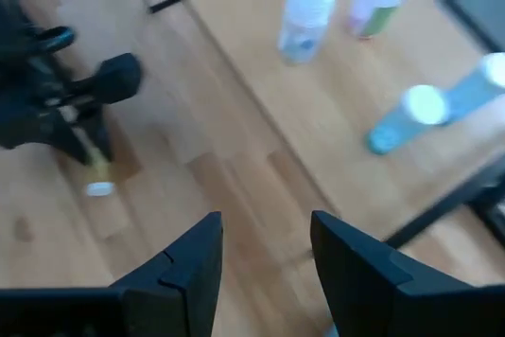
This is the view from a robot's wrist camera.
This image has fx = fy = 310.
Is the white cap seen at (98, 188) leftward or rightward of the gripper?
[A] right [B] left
B

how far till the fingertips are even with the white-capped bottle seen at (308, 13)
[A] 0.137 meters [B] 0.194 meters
A

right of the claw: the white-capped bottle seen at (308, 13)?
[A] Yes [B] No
A

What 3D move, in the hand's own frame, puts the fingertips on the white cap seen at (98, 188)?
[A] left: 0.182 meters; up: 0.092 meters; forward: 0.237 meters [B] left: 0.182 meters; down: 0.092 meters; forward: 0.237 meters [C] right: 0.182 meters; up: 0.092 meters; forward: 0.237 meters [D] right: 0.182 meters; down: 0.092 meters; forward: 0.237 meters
B

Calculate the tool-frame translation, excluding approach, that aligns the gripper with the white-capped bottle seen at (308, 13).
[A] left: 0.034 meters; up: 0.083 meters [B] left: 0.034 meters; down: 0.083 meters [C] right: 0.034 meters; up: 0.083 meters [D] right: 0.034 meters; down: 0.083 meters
C

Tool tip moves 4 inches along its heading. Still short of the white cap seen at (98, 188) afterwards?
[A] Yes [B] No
A

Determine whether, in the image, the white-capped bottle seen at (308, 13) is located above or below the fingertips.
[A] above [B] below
A

